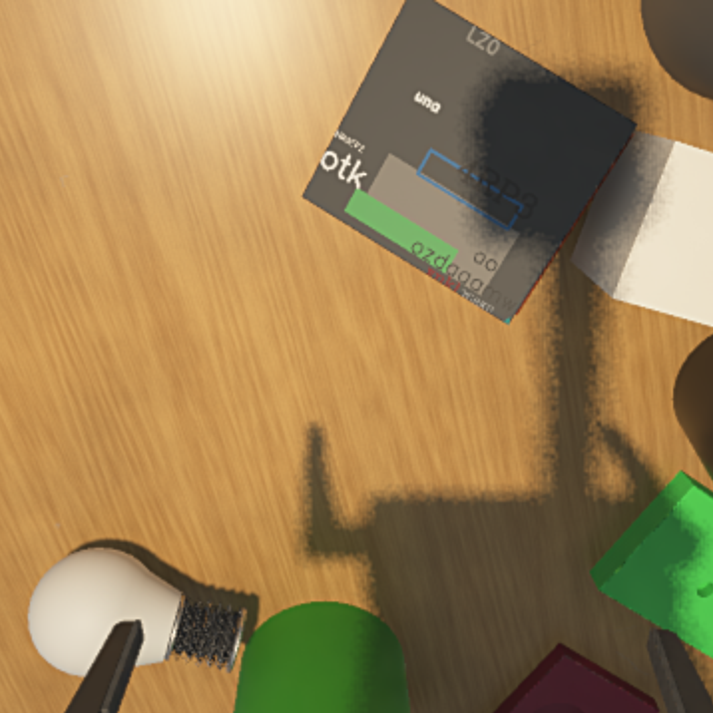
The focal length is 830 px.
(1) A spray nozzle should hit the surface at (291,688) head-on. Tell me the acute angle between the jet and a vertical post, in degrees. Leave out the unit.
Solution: 90
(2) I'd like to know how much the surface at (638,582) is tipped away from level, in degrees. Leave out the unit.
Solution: 0
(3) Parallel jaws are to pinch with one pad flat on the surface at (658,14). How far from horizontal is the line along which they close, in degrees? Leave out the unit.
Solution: 0
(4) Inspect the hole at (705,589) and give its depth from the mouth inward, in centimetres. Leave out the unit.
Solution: 0.6
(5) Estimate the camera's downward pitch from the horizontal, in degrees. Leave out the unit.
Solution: 70
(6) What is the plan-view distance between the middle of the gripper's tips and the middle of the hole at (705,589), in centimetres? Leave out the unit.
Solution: 18.4
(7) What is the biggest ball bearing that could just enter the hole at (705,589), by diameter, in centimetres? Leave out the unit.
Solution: 0.8
